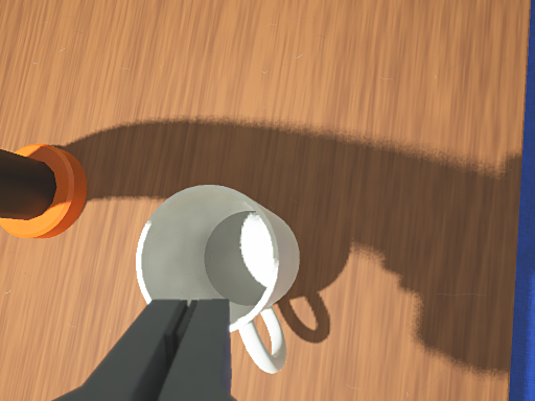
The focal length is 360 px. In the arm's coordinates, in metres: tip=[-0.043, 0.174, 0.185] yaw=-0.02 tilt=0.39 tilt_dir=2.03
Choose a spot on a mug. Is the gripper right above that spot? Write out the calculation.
Mug: at (222, 260)
Going straight down, the gripper lands at: (263, 298)
Error right in the picture ≈ -0.056 m
Error up in the picture ≈ 0.020 m
Picture right, in the arm's axes = (cos(yaw), sin(yaw)) = (cos(-0.02), sin(-0.02)) = (1.000, -0.020)
Picture up, in the arm's axes = (-sin(yaw), cos(yaw)) = (0.020, 1.000)
Move = error right × picture right + error up × picture up = -0.056 × (1.000, -0.020) + 0.020 × (0.020, 1.000) = (-0.056, 0.021) m
Goal = tip + move = (-0.043, 0.174) + (-0.056, 0.021) = (-0.099, 0.195) m
Distance to move = √((-0.056)² + 0.021²) = 0.060 m
Lined up (within 0.02 m)? 0.060 ≥ 0.02, so no
